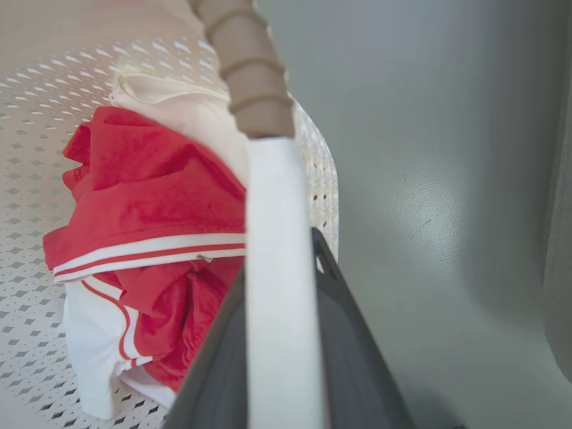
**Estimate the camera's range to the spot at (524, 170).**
31.1 cm

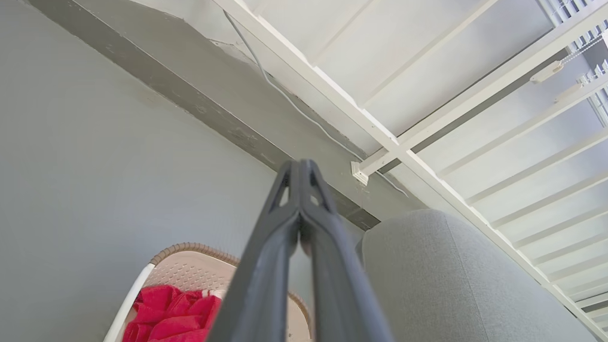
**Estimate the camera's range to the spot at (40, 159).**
43.5 cm

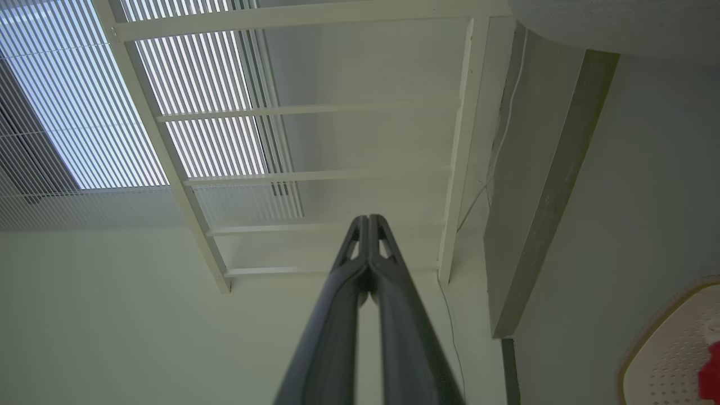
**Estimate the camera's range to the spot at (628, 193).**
50.8 cm

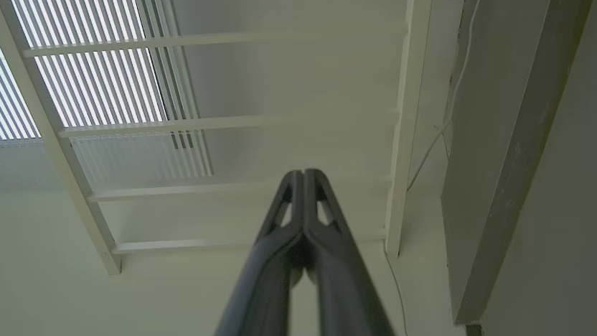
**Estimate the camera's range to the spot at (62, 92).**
81.8 cm

